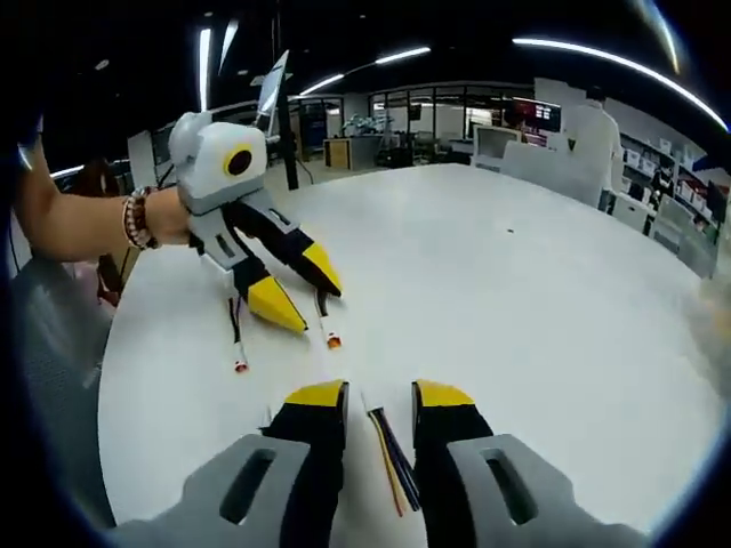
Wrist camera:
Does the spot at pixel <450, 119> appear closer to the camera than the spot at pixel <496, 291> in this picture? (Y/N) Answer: N
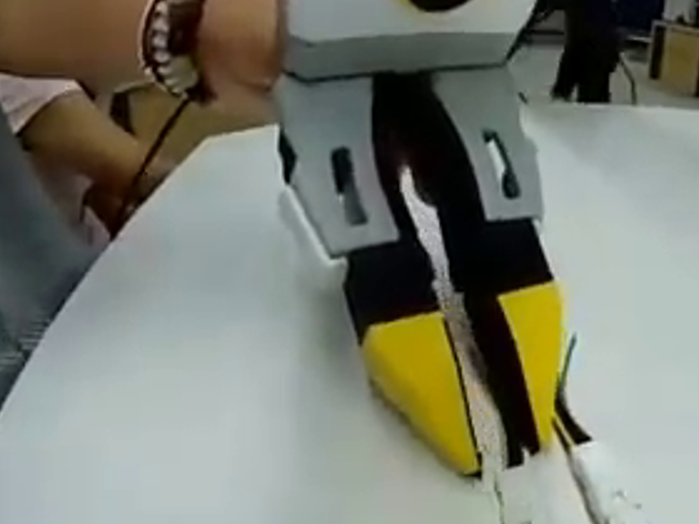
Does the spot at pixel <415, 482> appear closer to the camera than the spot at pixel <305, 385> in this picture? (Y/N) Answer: Y
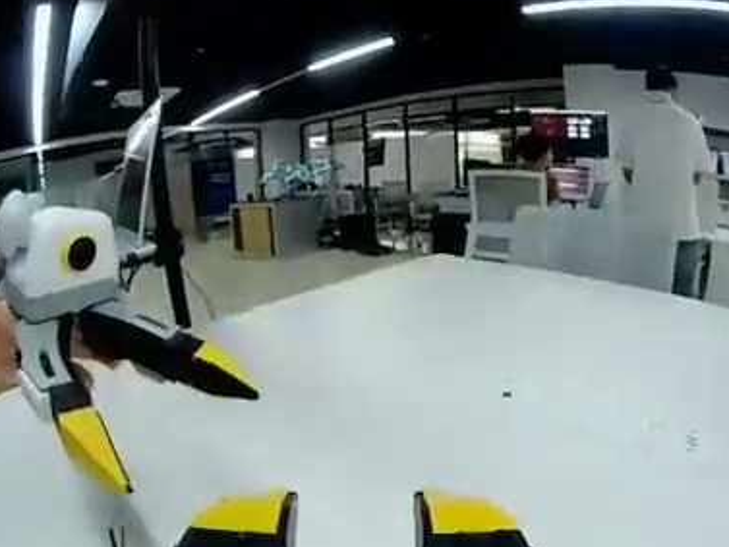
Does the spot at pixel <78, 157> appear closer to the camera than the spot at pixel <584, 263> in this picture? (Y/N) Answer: N
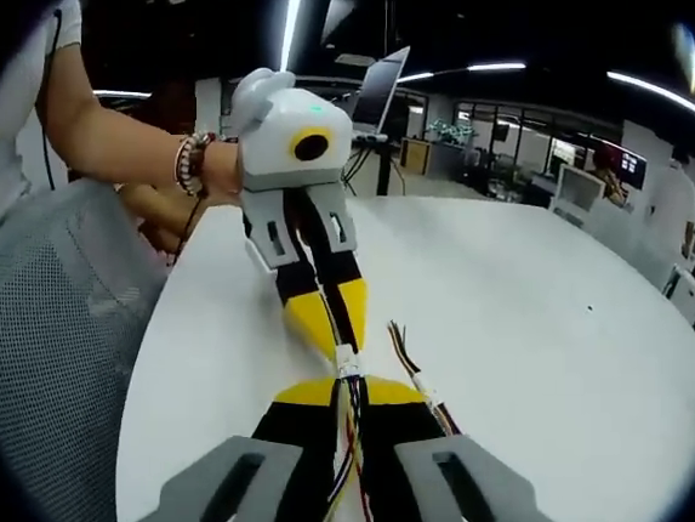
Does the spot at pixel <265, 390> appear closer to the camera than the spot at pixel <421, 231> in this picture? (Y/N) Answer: Y
